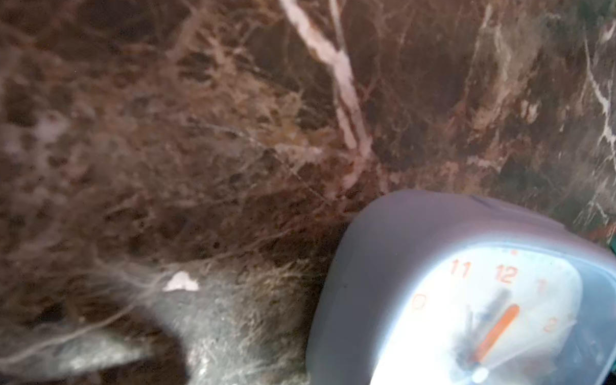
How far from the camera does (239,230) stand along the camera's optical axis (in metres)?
0.095

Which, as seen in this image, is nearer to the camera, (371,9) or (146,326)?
(146,326)

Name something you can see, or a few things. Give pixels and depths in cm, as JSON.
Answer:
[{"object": "blue clock", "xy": [466, 331], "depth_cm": 12.3}]

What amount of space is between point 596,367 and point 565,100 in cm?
17.1

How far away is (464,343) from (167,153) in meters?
0.117

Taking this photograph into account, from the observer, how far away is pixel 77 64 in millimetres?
64

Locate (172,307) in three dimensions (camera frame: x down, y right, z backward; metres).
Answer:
(0.028, -0.036, -0.087)

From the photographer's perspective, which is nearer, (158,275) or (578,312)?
(158,275)

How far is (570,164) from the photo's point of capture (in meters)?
0.279

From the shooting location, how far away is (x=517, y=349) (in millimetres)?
127

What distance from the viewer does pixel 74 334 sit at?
73 mm

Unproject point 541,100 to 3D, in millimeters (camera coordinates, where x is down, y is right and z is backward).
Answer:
(-48, 134, -210)

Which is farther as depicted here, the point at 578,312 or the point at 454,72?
the point at 454,72

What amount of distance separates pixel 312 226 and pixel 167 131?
54 mm

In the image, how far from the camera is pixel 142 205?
77mm

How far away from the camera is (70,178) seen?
67mm

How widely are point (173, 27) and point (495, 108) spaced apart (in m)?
0.156

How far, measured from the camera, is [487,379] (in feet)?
0.418
